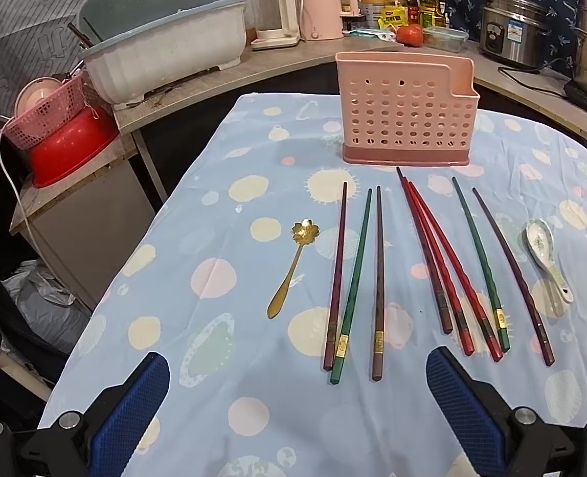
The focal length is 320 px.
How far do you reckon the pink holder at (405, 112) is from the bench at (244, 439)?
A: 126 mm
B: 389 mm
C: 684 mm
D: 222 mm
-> B: 389 mm
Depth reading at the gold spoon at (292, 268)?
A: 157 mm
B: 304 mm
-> B: 304 mm
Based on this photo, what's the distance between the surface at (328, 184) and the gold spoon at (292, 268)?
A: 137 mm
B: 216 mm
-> A: 137 mm
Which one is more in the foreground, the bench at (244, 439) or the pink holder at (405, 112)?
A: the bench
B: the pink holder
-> A: the bench
